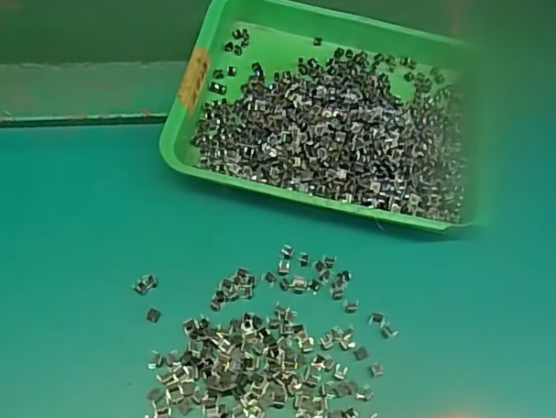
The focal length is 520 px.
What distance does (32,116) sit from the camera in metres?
0.365

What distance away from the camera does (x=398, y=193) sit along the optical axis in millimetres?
340

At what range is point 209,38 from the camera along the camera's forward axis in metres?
0.379

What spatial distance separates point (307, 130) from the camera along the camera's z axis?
1.155ft

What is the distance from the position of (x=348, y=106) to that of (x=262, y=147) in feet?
0.219

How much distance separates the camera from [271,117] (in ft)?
1.191

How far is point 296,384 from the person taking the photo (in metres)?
0.281

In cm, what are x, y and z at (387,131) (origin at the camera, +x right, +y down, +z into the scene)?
(7.4, -5.2, 35.7)

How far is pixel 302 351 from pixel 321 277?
0.049 metres

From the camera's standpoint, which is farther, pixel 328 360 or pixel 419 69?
pixel 419 69

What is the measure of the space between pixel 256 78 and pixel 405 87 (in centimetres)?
11.2

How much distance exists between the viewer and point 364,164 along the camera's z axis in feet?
1.105

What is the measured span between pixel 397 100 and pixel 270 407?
0.772ft

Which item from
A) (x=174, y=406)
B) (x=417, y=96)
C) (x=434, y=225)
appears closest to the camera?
(x=174, y=406)

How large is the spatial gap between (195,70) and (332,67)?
10.4 cm

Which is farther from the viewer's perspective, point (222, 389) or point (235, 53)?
point (235, 53)

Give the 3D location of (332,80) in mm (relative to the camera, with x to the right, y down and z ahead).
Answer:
(40, -95, 391)

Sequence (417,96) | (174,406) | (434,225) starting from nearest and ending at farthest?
(174,406)
(434,225)
(417,96)

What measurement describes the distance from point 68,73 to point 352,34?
216 millimetres

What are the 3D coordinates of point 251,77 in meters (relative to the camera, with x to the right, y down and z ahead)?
(-0.020, -0.097, 0.389)

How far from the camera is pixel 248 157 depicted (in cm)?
35.0

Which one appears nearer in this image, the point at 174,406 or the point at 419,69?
the point at 174,406

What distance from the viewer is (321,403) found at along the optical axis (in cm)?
27.6
